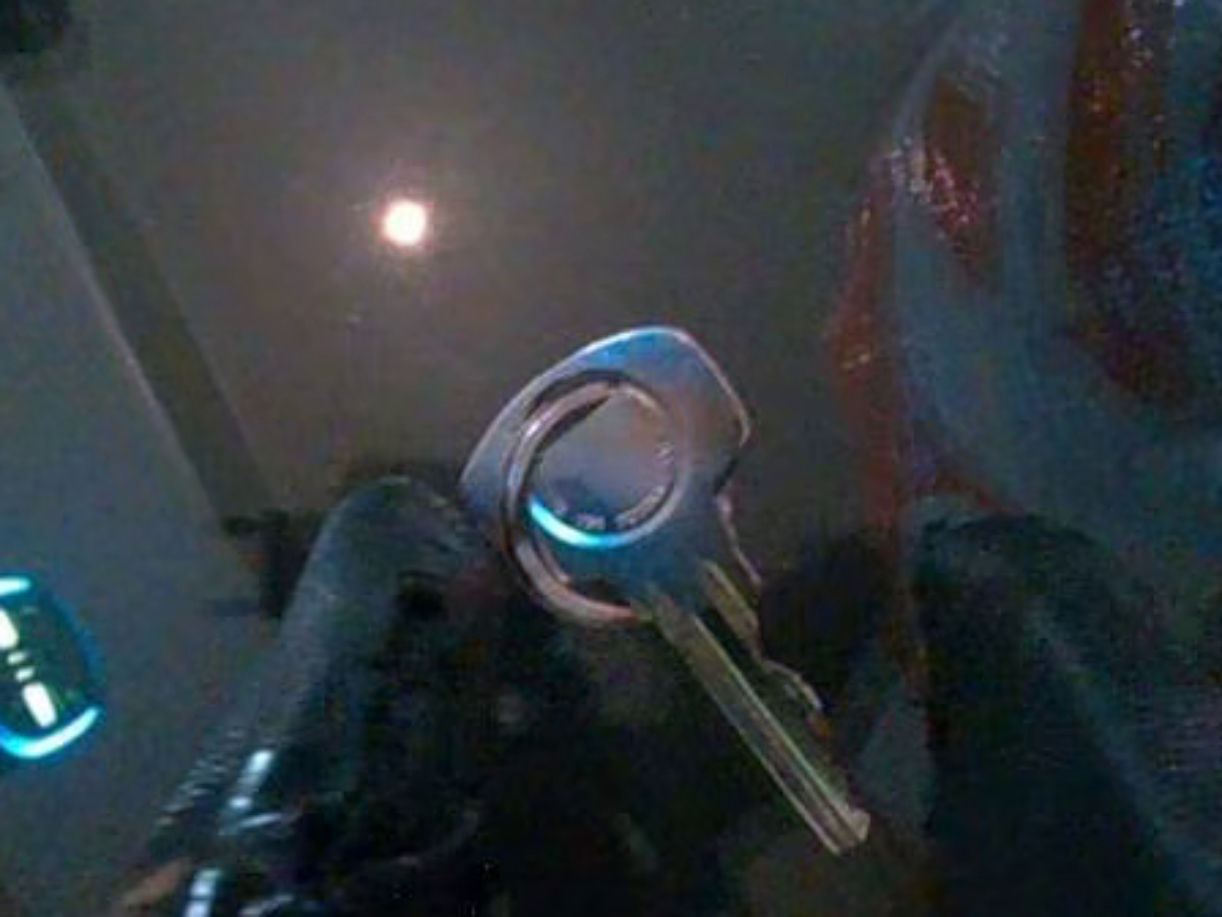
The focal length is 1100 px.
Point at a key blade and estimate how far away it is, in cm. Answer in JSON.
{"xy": [784, 749], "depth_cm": 11.0}
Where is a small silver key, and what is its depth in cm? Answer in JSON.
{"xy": [595, 478], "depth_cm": 11.3}
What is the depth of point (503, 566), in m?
0.108
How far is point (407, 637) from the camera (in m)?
0.075
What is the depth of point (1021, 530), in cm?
8.6
